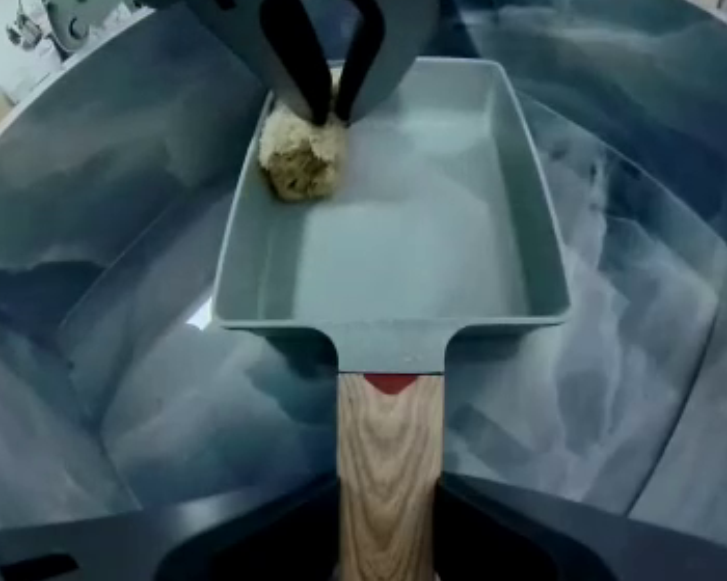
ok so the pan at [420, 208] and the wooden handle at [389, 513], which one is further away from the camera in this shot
The pan sits farther back.
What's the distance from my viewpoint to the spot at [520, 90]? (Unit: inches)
It's roughly 9.3 in from the lens.
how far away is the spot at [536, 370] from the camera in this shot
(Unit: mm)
142 mm.
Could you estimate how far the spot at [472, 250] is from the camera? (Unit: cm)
17.2 cm from the camera.
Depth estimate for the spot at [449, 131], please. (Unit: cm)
Maybe 21.5 cm.
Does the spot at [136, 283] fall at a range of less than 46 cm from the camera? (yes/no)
yes
